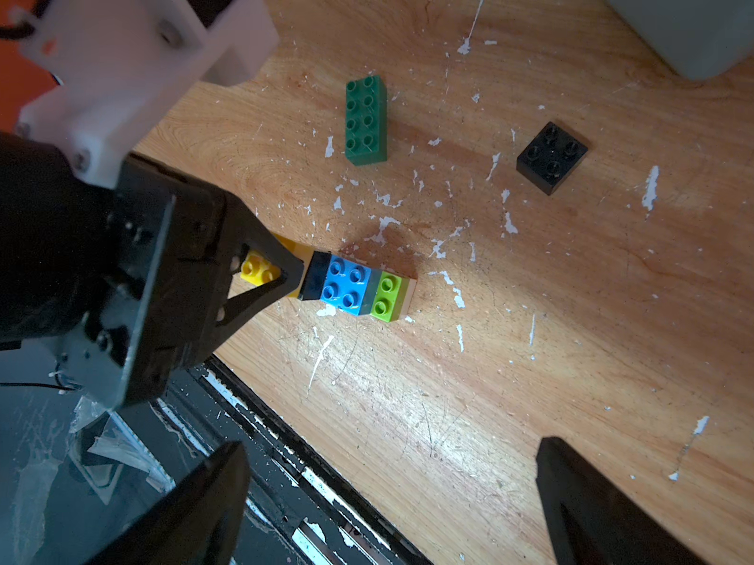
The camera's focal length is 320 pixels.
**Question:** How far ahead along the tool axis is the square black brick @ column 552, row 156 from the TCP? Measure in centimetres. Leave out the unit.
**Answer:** 16.5

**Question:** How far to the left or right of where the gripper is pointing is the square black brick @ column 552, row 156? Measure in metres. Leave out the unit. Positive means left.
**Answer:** -0.107

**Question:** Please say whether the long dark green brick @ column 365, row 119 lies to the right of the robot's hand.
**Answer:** no

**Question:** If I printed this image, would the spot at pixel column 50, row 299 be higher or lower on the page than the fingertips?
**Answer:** higher

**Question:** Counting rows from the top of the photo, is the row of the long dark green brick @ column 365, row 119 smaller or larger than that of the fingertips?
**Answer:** smaller

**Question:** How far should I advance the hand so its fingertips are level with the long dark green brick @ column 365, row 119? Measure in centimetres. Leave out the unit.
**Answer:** 23.0

